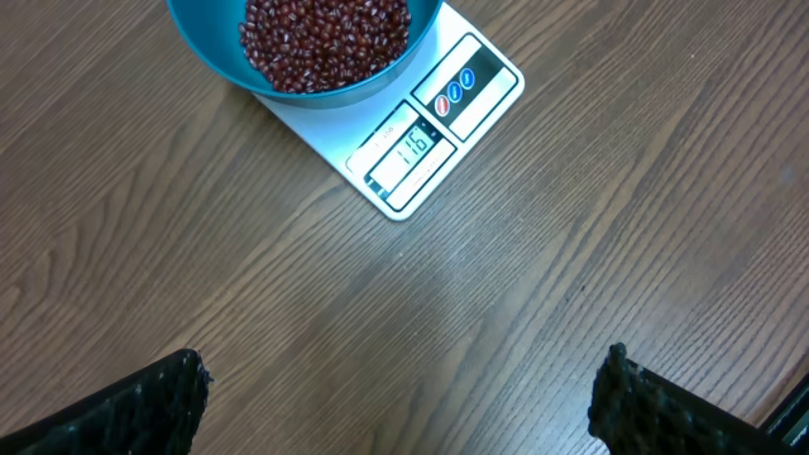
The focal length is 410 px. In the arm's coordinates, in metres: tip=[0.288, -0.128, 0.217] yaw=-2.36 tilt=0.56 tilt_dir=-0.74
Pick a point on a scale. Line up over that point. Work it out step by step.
Scale: pixel (430, 139)
Going straight down, the gripper lands at: (411, 302)
Gap right in the picture ≈ 0.012 m
Gap up in the picture ≈ 0.124 m
Picture right, in the arm's axes = (cos(yaw), sin(yaw)) = (cos(-2.36), sin(-2.36)) = (-0.710, -0.704)
Picture up, in the arm's axes = (-sin(yaw), cos(yaw)) = (0.704, -0.710)
Move = gap right × picture right + gap up × picture up = 0.012 × (-0.710, -0.704) + 0.124 × (0.704, -0.710) = (0.079, -0.096) m
Target = tip + move = (0.288, -0.128) + (0.079, -0.096) = (0.367, -0.224) m
Length of the move = √(0.079² + (-0.096)²) = 0.124 m
Already lined up (within 0.02 m)? 0.124 ≥ 0.02, so no
